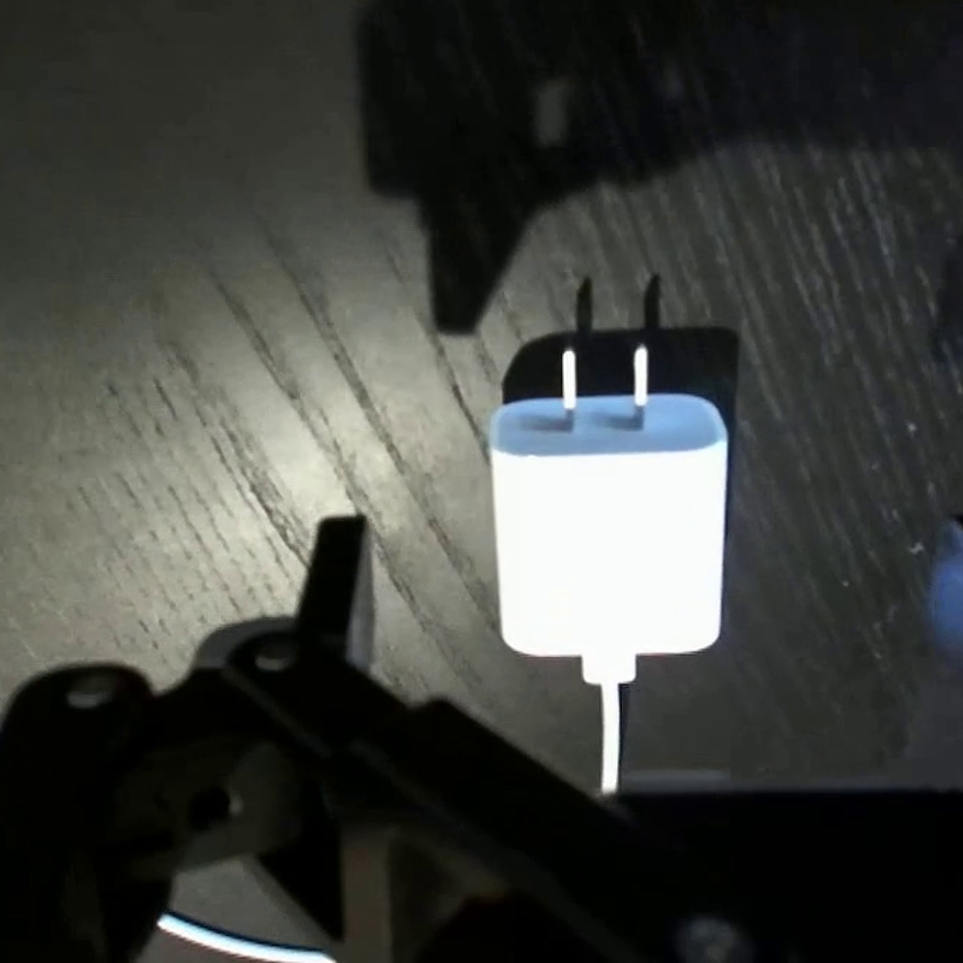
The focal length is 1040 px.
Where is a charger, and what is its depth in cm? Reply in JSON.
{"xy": [606, 462], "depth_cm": 19.2}
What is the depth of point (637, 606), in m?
0.203
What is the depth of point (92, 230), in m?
0.202
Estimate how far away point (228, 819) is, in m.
0.115
